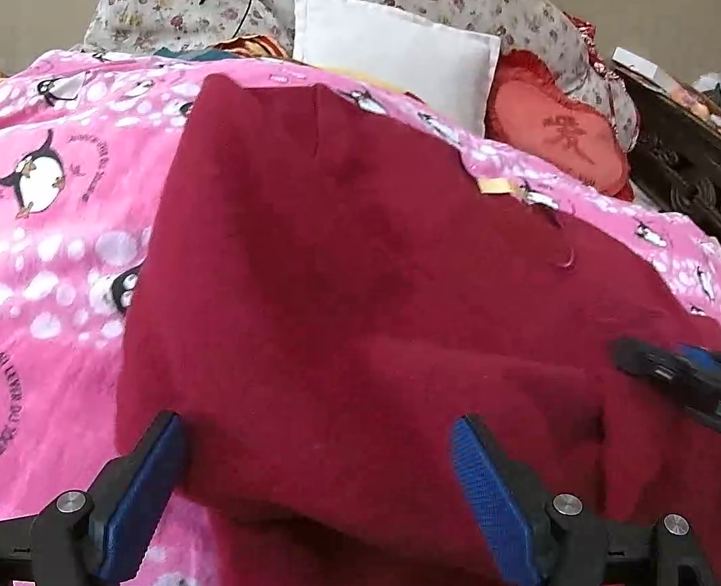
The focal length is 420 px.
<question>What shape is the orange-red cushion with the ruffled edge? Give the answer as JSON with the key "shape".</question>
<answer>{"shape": "heart"}</answer>
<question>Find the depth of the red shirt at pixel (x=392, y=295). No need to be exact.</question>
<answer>Maybe 17 cm.</answer>
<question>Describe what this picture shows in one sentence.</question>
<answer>Black and blue gripper fingers are positioned around a dark red piece of cloth on a bed with a pink penguin-print cover and several pillows behind it.</answer>
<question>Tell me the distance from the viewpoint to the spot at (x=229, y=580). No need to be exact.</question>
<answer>Somewhere near 10 cm.</answer>
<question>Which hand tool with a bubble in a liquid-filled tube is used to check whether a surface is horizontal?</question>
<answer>A spirit level</answer>
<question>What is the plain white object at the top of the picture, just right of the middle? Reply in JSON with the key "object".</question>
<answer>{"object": "pillow"}</answer>
